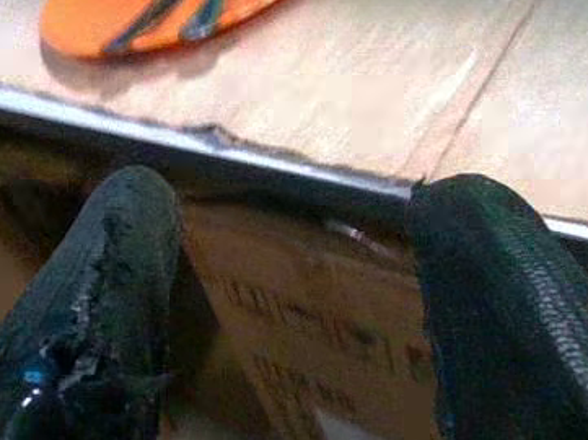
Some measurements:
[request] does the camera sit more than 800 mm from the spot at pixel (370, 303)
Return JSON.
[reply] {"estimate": false}
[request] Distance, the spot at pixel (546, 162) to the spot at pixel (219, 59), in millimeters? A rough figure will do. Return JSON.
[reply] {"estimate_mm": 179}
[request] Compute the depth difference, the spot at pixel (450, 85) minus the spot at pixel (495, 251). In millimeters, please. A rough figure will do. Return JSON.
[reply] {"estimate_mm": 216}
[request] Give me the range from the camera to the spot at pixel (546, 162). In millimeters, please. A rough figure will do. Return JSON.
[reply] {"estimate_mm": 251}
